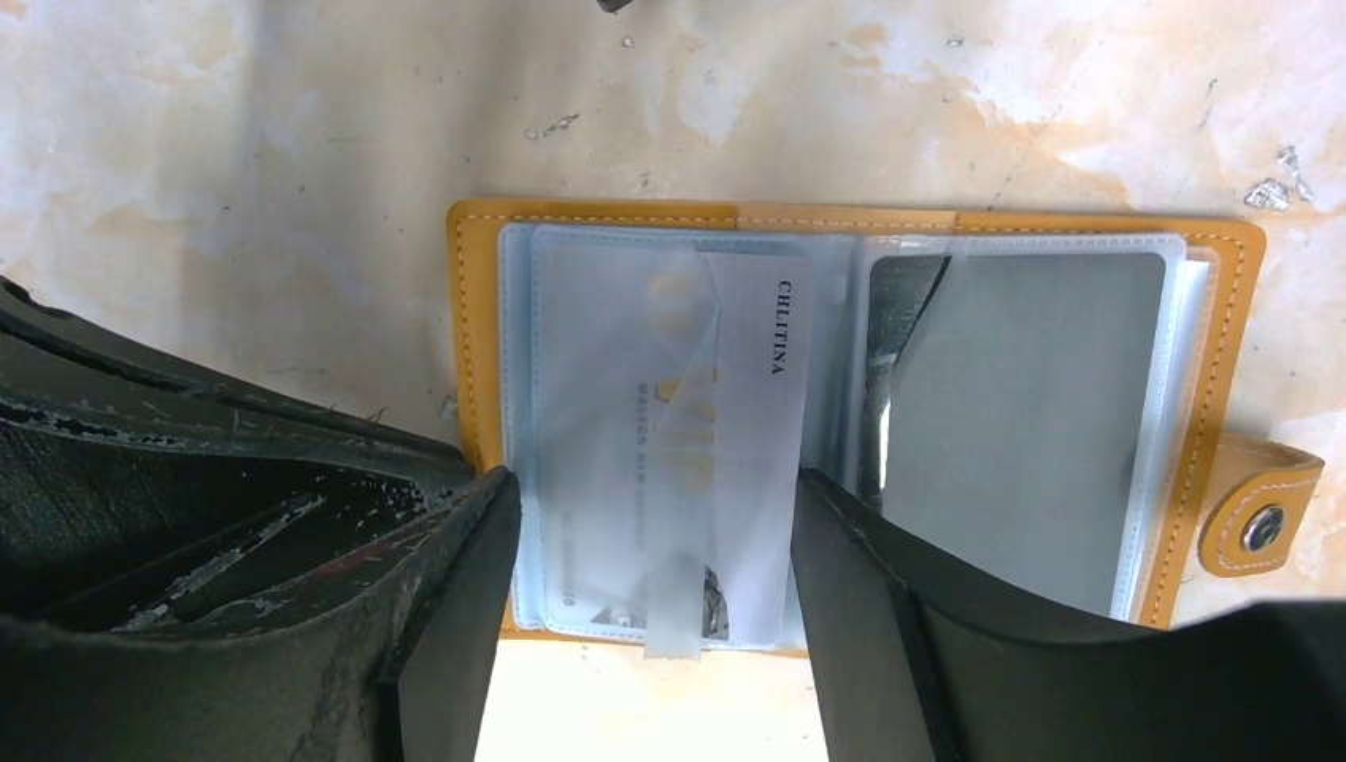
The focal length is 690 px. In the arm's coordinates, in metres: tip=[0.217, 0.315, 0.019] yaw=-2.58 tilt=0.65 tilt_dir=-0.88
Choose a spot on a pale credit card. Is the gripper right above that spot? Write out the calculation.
Pale credit card: at (635, 397)
Where the gripper would land: (655, 480)
Error right in the picture ≈ -0.004 m
Error up in the picture ≈ 0.019 m
Picture right, in the arm's axes = (cos(yaw), sin(yaw)) = (cos(-2.58), sin(-2.58)) = (-0.846, -0.533)
Picture up, in the arm's axes = (-sin(yaw), cos(yaw)) = (0.533, -0.846)
Move = error right · picture right + error up · picture up = -0.004 · (-0.846, -0.533) + 0.019 · (0.533, -0.846) = (0.014, -0.014) m
Goal = tip + move = (0.217, 0.315) + (0.014, -0.014) = (0.231, 0.301) m
Distance to move = √(0.014² + (-0.014)²) = 0.01980 m
Lined up (within 0.02 m)? 0.01980 < 0.02, so yes
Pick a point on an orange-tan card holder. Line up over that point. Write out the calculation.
Orange-tan card holder: at (476, 318)
Where the gripper would land: (655, 480)
Error right in the picture ≈ -0.039 m
Error up in the picture ≈ 0.034 m
Picture right, in the arm's axes = (cos(yaw), sin(yaw)) = (cos(-2.58), sin(-2.58)) = (-0.846, -0.533)
Picture up, in the arm's axes = (-sin(yaw), cos(yaw)) = (0.533, -0.846)
Move = error right · picture right + error up · picture up = -0.039 · (-0.846, -0.533) + 0.034 · (0.533, -0.846) = (0.051, -0.008) m
Goal = tip + move = (0.217, 0.315) + (0.051, -0.008) = (0.268, 0.307) m
Distance to move = √(0.051² + (-0.008)²) = 0.052 m
Lined up before the move (within 0.02 m)? 0.052 ≥ 0.02, so no
